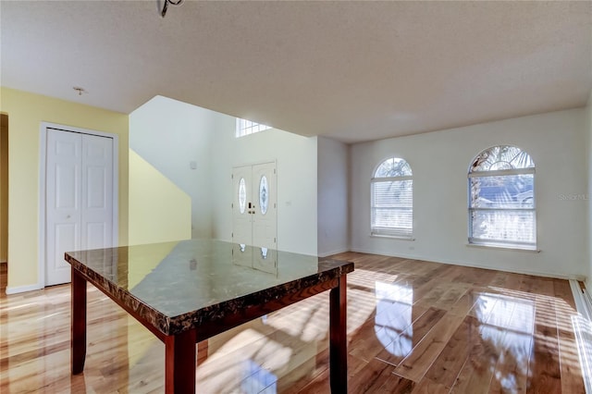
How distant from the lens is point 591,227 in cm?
338

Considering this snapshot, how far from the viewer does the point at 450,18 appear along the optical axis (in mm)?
2033

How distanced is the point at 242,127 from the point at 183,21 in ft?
17.4

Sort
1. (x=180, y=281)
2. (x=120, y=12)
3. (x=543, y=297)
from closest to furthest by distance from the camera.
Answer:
(x=180, y=281), (x=120, y=12), (x=543, y=297)

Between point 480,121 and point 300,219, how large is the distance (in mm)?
3661

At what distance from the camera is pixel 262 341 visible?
7.16 feet

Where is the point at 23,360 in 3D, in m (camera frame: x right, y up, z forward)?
(-1.87, -1.12, 1.91)

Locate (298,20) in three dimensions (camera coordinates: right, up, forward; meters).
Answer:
(0.02, 1.30, 2.06)

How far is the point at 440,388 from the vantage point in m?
1.62

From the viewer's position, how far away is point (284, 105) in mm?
3877

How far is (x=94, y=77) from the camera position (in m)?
2.96

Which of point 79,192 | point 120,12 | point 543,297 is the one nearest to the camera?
point 120,12

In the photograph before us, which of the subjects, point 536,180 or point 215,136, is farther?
point 215,136

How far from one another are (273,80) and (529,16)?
7.24ft

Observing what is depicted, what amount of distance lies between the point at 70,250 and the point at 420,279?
190 inches

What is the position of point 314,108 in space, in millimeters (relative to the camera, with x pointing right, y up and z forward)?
(272, 1266, 3990)

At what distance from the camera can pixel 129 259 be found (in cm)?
146

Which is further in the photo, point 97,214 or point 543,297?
point 97,214

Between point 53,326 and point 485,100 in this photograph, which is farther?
point 485,100

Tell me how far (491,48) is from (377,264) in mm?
3507

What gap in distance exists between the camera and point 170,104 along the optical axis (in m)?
7.10

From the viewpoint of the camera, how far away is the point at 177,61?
2621mm

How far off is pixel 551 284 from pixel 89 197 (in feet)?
21.2
